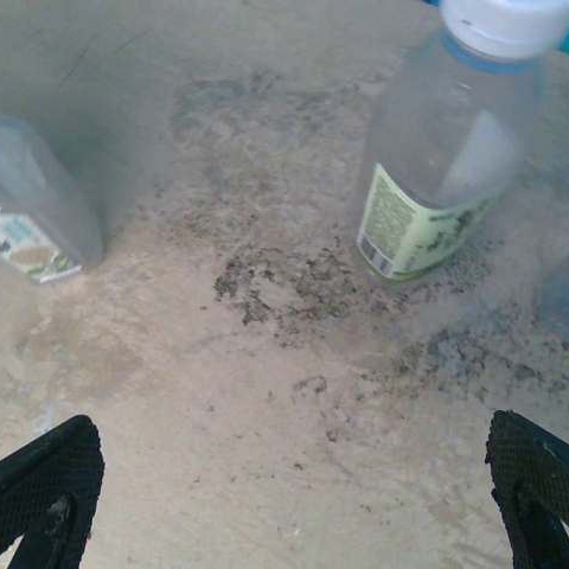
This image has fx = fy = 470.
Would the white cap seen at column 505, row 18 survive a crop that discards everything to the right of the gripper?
No.
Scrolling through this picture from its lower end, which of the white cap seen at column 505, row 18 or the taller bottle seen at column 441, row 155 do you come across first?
The taller bottle.
